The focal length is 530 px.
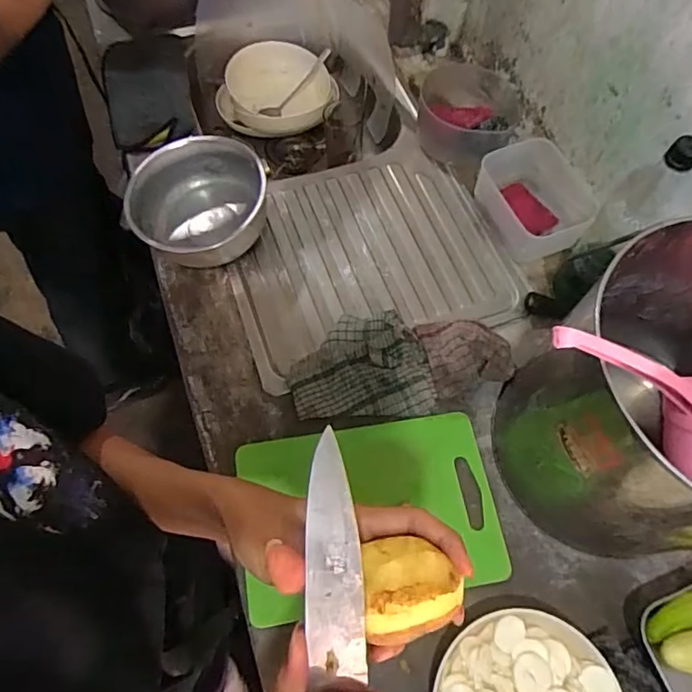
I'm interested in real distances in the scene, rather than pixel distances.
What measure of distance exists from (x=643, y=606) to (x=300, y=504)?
0.478 m

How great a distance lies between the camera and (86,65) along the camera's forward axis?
86.8cm

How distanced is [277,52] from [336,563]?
969mm

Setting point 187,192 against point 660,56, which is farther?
point 187,192

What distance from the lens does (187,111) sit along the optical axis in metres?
0.853

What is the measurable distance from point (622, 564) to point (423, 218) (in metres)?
0.542

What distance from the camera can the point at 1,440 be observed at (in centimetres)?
30.1

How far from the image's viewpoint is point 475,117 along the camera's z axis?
2.722ft

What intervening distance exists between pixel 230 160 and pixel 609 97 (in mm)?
508

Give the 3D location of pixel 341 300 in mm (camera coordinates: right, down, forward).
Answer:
(-6, -64, 742)

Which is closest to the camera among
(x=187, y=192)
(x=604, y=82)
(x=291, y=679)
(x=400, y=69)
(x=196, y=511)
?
(x=291, y=679)

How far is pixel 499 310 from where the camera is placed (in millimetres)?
746

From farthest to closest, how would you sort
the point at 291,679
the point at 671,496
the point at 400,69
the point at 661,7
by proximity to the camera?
the point at 400,69 > the point at 661,7 > the point at 671,496 > the point at 291,679

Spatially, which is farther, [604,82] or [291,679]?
[604,82]

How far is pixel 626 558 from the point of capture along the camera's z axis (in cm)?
62.4

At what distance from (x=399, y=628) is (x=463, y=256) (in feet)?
2.017

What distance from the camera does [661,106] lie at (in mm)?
610

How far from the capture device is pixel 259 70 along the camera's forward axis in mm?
1024

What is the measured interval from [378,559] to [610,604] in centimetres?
44.4

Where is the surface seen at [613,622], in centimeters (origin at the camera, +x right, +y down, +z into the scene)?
(29.4, 30.4, 58.7)

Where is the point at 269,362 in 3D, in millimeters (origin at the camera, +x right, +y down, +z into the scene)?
(-100, 22, 697)

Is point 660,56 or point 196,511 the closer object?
point 196,511

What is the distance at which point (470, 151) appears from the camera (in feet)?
2.722
